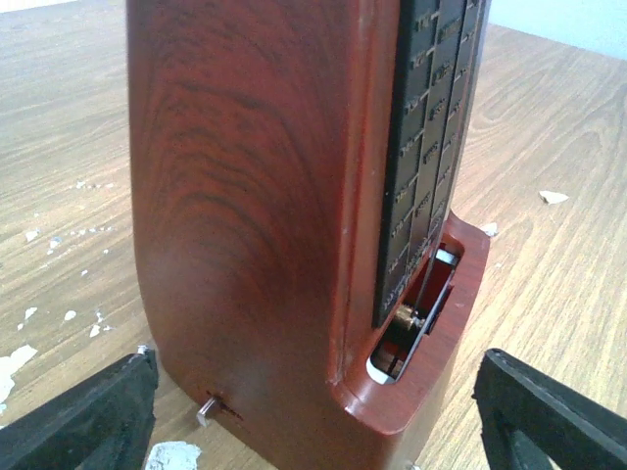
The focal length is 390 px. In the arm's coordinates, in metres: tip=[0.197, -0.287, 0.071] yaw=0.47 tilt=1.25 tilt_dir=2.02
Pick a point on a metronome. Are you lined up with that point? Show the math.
Metronome: at (310, 269)
Where the gripper would land if lowered vertically: (315, 376)
Offset right in the image ≈ -0.004 m
Offset up in the image ≈ 0.004 m
Image right, in the arm's axes = (cos(yaw), sin(yaw)) = (cos(0.47), sin(0.47)) = (0.892, 0.453)
Image up, in the arm's axes = (-sin(yaw), cos(yaw)) = (-0.453, 0.892)
Move = offset right * image right + offset up * image up = -0.004 * (0.892, 0.453) + 0.004 * (-0.453, 0.892) = (-0.005, 0.002) m
Target = tip + move = (0.197, -0.287) + (-0.005, 0.002) = (0.192, -0.285) m
Distance to move = sqrt((-0.005)^2 + 0.002^2) = 0.005 m
Lined up (within 0.02 m)? 0.005 < 0.02, so yes
